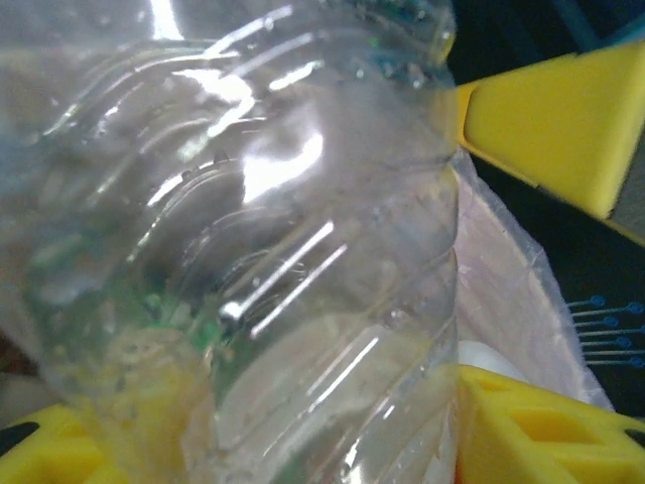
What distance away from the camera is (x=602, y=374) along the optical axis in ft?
1.956

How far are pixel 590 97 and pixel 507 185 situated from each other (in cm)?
52.1

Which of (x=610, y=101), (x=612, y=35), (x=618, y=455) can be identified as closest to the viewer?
(x=618, y=455)

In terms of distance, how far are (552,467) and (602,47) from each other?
49.4 centimetres

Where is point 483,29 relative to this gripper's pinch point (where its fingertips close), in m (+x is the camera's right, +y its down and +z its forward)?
(0.195, -0.292, 0.380)

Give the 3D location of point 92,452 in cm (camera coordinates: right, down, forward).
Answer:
(-3.4, 3.1, 5.7)

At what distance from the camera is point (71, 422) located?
0.213ft

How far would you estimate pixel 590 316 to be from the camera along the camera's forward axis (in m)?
0.565

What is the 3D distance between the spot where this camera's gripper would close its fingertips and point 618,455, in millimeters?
56

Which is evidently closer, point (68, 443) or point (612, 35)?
point (68, 443)

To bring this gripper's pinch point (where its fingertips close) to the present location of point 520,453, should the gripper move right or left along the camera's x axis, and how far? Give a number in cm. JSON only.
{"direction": "right", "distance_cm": 2.8}

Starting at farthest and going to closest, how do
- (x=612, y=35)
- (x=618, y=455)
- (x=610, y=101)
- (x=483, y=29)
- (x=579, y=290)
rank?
(x=579, y=290)
(x=483, y=29)
(x=612, y=35)
(x=610, y=101)
(x=618, y=455)

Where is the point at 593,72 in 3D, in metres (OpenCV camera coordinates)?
(0.054, -0.034, 0.078)

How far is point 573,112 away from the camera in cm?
8.1

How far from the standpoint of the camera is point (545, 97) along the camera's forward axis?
0.278 ft

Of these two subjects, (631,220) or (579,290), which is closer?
(631,220)

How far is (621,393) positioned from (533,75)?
69.9 centimetres

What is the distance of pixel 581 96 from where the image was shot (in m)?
0.080

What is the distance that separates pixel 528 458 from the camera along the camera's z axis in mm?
55

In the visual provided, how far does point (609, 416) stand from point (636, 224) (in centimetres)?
4.1

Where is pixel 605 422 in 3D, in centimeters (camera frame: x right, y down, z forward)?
(4.6, 3.0, 6.3)

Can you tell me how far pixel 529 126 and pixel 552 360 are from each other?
11.2cm

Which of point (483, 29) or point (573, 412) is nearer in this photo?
point (573, 412)

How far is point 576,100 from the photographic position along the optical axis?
81 mm

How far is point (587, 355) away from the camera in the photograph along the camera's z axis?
1.970 ft

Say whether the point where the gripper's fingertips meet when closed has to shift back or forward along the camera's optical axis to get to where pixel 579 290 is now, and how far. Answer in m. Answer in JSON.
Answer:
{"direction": "forward", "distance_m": 0.463}

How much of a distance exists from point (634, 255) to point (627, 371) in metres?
0.199
